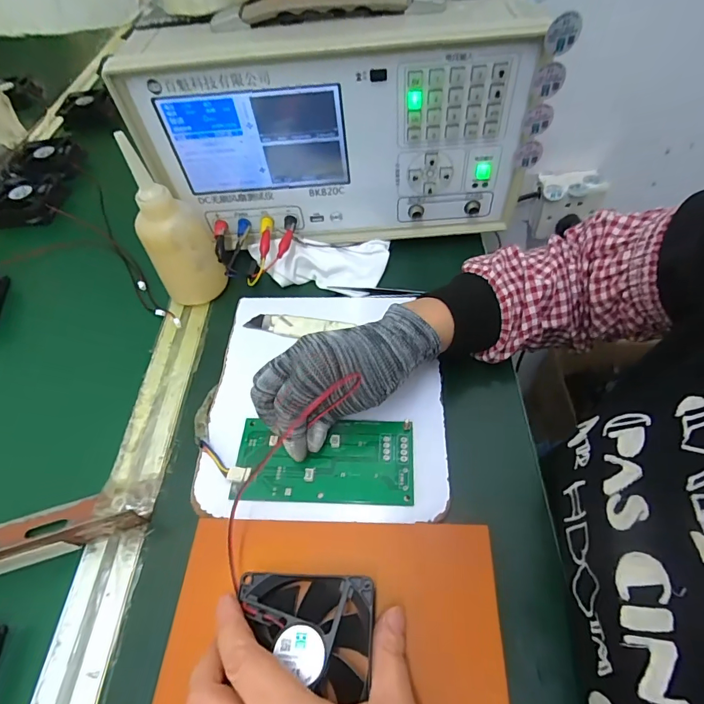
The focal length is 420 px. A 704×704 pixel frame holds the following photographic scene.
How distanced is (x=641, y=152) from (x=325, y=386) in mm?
598

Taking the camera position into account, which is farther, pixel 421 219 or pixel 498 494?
pixel 421 219

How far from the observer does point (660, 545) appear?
0.663ft

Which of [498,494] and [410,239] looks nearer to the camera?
[498,494]

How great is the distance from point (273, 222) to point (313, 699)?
1.303 ft

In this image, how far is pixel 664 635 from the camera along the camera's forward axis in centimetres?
18.5

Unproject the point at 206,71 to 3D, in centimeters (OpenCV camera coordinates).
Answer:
(-11.5, -22.1, 33.6)

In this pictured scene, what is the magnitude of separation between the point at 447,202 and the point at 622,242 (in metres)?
0.17

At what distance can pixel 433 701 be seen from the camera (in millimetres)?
231

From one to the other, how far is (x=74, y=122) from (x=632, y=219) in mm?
809

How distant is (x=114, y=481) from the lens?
339mm

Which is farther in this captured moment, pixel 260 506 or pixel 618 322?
pixel 618 322

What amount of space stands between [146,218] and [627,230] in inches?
15.68

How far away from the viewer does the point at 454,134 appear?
37.2 cm

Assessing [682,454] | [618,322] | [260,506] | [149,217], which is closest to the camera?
[682,454]

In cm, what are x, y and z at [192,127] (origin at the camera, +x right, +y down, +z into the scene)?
(-14.0, -19.7, 37.5)

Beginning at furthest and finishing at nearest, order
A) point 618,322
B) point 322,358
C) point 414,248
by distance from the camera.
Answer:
point 414,248 > point 618,322 > point 322,358

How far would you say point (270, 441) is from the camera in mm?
326

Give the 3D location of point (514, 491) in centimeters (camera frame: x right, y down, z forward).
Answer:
(13.0, 11.1, 32.8)

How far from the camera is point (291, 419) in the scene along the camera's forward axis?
28.9cm

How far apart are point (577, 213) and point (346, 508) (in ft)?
1.78

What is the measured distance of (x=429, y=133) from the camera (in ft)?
1.22

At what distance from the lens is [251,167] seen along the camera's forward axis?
1.325ft
